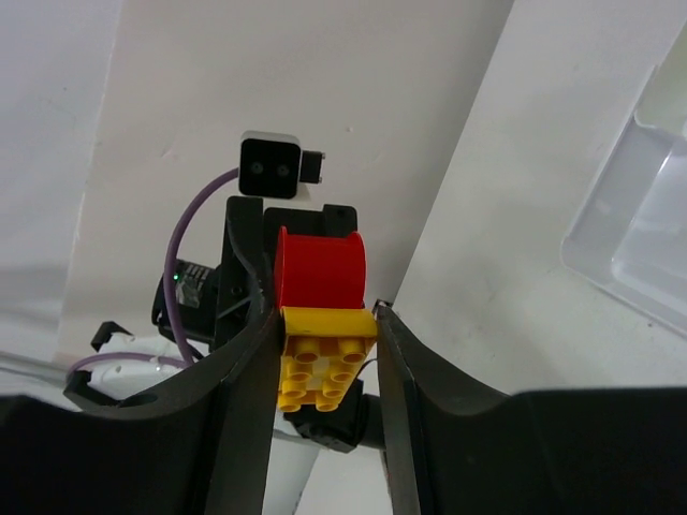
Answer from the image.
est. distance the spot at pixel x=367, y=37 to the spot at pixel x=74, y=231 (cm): 58.3
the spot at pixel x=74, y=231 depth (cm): 71.2
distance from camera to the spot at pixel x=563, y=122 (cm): 40.8
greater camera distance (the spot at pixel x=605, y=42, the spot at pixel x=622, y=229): spot at pixel x=605, y=42
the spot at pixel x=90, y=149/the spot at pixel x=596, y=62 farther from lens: spot at pixel x=90, y=149
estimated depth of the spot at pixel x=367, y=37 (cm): 66.9
